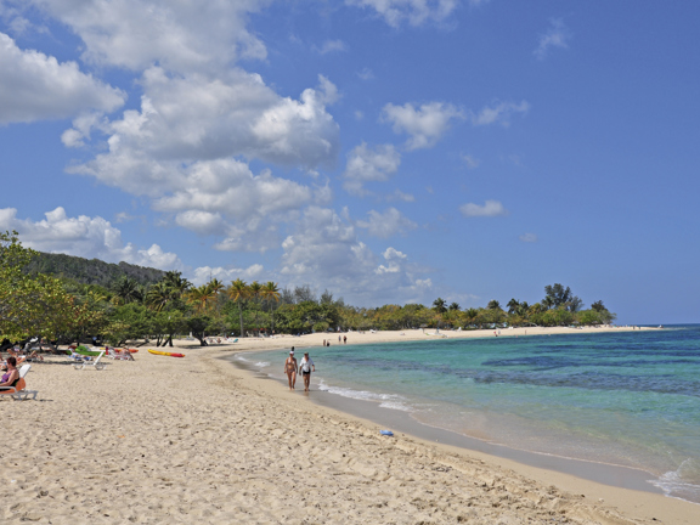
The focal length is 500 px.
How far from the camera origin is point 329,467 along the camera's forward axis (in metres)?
7.25

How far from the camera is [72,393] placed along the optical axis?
13.4 meters

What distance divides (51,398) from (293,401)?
6794mm

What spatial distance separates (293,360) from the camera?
18.6 meters

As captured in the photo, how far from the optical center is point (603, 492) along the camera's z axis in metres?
7.40

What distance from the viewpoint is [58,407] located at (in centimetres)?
1051

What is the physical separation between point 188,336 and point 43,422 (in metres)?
66.8

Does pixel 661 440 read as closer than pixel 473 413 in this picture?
Yes

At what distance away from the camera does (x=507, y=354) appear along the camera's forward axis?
159 feet

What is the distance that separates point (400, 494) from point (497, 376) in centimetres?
2142

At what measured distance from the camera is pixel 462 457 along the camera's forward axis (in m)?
8.91

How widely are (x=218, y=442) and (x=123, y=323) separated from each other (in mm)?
37329

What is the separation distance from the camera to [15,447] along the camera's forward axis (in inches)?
268

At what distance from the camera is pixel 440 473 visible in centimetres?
746

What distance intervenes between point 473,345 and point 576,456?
195 feet

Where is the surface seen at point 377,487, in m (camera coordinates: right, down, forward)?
(0.35, 2.88, 6.39)

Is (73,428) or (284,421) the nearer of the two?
(73,428)

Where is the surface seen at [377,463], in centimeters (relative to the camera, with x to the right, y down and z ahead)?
(41, 306, 760)

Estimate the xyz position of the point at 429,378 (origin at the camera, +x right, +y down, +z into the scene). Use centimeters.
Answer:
(388, 569, 2454)

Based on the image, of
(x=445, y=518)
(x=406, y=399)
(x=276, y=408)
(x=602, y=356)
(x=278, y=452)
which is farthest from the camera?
(x=602, y=356)

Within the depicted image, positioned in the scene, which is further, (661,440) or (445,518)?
(661,440)

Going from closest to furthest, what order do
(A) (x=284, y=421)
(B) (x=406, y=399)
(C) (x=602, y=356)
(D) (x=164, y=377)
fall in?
(A) (x=284, y=421), (B) (x=406, y=399), (D) (x=164, y=377), (C) (x=602, y=356)

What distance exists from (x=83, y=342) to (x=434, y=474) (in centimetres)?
4011
